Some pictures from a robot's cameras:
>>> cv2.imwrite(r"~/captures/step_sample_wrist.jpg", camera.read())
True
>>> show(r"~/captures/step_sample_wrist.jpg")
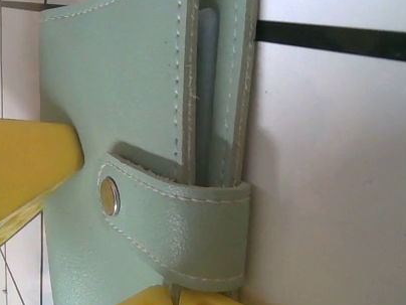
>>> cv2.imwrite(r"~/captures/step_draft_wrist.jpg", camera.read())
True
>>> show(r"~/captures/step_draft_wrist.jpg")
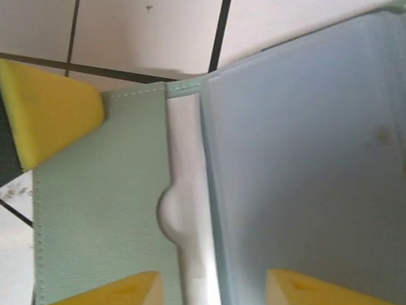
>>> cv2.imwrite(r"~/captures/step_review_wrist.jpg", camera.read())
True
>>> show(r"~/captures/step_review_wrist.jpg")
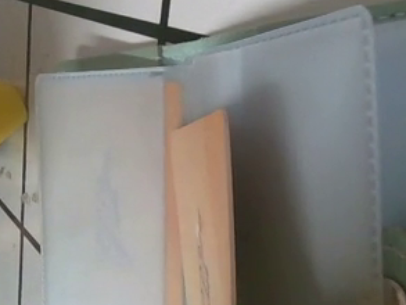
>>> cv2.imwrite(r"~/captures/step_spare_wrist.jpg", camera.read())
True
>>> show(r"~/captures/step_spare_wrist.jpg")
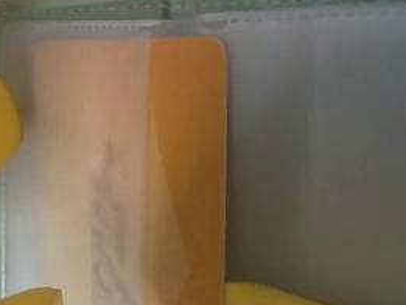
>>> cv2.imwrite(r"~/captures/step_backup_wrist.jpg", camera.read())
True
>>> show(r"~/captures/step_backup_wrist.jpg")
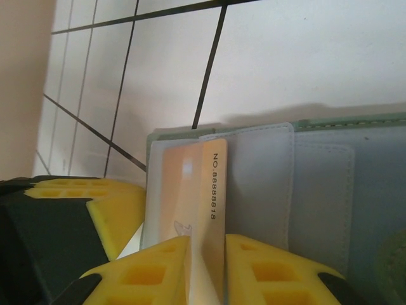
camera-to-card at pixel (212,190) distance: 100mm
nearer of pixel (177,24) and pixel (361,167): pixel (361,167)
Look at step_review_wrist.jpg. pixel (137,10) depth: 156mm
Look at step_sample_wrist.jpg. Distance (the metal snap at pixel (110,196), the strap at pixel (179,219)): 26mm
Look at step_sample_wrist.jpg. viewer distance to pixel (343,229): 68mm
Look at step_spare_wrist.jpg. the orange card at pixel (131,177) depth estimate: 105mm
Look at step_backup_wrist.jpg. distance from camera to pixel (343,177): 77mm
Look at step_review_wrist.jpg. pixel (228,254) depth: 94mm
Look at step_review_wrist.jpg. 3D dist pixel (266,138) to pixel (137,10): 75mm
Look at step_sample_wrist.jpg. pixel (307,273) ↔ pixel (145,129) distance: 46mm
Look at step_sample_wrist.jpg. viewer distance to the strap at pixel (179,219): 79mm
